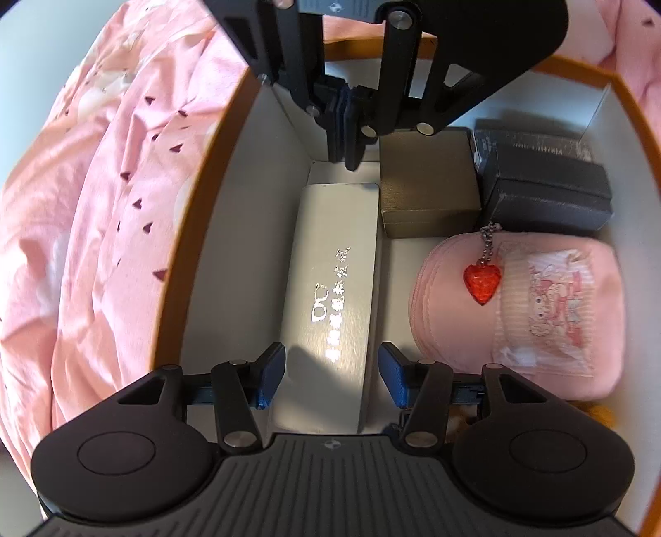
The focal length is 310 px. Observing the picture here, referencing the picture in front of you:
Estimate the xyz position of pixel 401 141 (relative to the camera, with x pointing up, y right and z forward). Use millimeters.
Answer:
(74, 39, 155)

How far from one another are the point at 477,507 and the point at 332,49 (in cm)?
18.9

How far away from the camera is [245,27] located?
0.072 meters

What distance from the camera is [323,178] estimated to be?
199 millimetres

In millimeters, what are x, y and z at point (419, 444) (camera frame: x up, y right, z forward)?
(-37, 19, 58)

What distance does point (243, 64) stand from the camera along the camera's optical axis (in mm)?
223

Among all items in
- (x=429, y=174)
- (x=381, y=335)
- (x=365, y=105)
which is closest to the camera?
(x=365, y=105)

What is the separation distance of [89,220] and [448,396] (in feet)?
1.333

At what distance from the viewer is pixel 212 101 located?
0.247 m

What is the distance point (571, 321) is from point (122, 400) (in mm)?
166

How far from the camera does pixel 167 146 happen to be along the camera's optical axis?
0.226m

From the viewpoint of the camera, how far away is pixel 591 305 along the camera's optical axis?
0.320 ft

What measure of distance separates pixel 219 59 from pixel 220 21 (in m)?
0.198

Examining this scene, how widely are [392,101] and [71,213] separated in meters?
0.420

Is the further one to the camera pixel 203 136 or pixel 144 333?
pixel 203 136

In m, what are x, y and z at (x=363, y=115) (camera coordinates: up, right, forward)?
(0.060, 0.012, 0.105)

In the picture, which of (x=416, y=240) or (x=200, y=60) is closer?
(x=416, y=240)

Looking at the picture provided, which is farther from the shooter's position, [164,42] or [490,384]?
[164,42]

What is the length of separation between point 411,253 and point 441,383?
4.11 inches

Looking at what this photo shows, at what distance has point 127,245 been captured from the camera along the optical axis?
0.687 ft

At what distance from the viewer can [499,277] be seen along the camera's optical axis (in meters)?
0.122

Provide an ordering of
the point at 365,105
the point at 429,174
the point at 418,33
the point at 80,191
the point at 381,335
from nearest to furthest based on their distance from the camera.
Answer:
the point at 418,33
the point at 365,105
the point at 429,174
the point at 381,335
the point at 80,191

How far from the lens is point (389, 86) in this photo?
0.281ft
